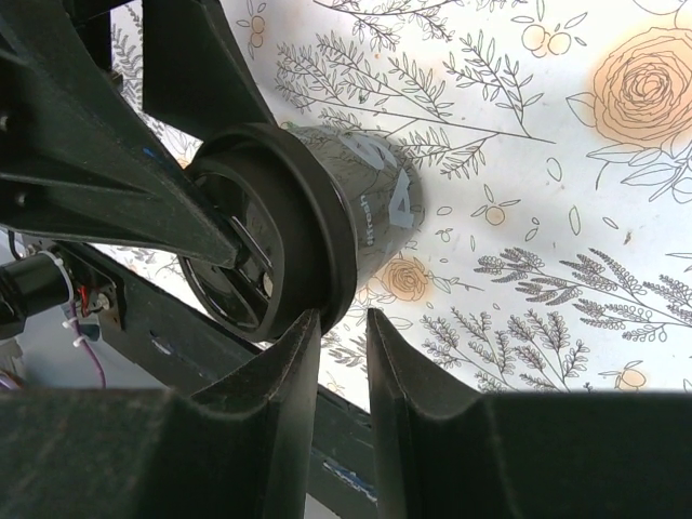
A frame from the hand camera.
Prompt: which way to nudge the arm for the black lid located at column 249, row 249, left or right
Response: Left, as far as I can tell.

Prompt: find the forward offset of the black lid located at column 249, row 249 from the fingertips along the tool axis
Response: Approx. 2.1 centimetres.

